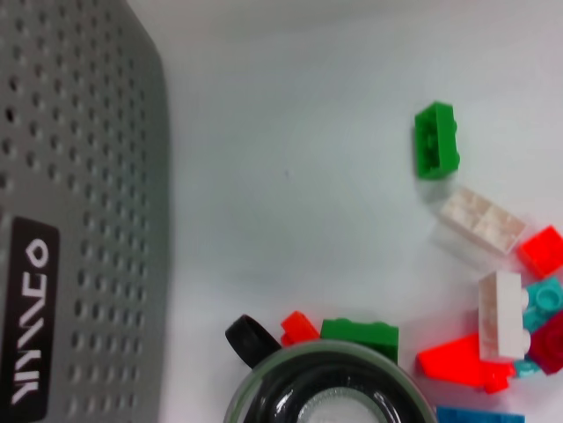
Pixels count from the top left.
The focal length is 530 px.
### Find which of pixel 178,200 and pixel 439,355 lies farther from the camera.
pixel 178,200

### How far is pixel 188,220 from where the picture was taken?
0.263 m

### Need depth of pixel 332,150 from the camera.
0.257 m

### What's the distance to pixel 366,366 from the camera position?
0.194 m

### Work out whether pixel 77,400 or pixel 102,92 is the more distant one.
pixel 102,92

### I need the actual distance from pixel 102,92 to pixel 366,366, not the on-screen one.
0.143 m

